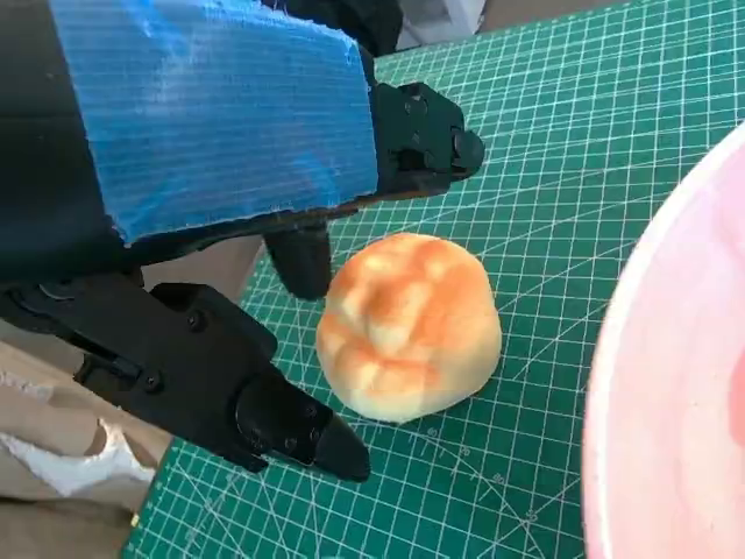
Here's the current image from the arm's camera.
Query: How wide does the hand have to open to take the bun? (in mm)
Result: ~74 millimeters
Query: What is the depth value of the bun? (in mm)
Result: ~165 millimeters
